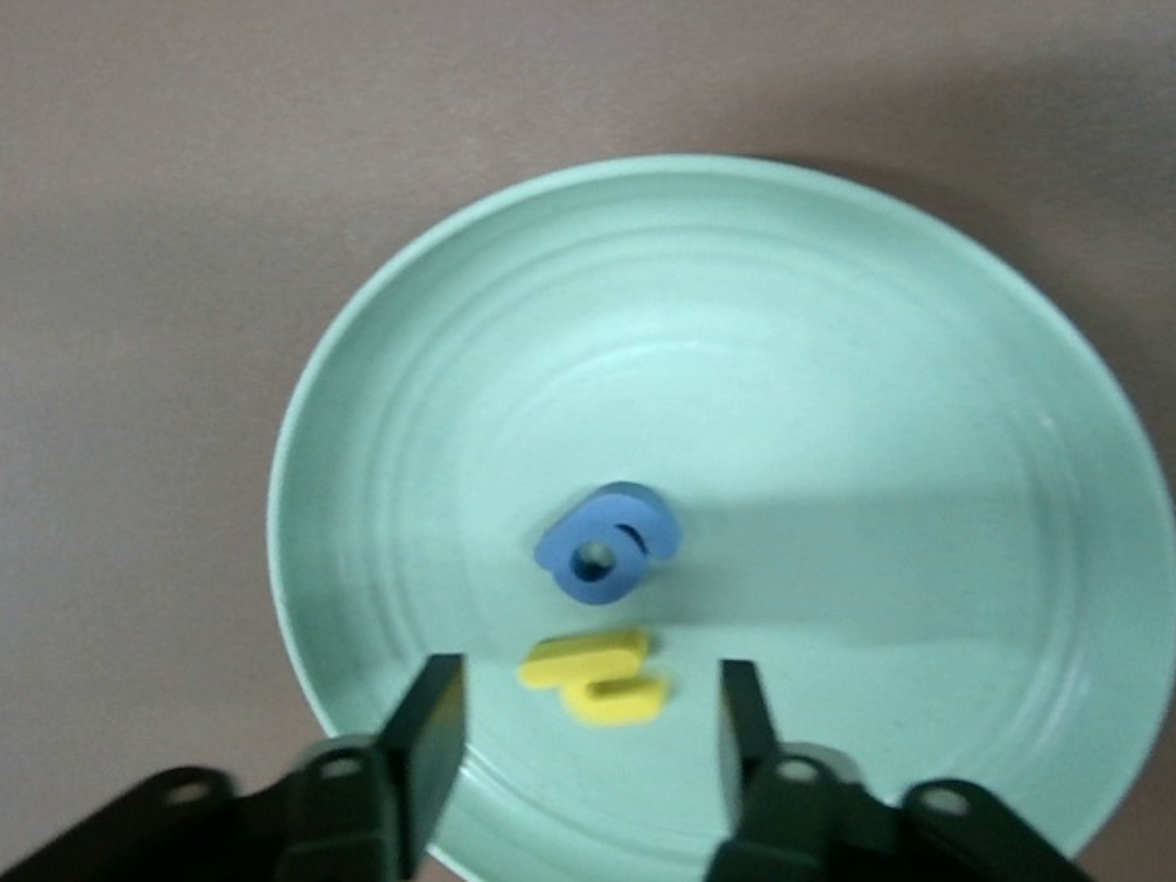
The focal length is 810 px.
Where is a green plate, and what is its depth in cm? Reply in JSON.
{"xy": [967, 391], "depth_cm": 16.5}
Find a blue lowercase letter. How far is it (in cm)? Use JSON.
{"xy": [608, 544], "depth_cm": 19.4}
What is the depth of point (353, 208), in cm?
19.1
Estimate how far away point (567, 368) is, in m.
0.19
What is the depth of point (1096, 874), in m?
0.20
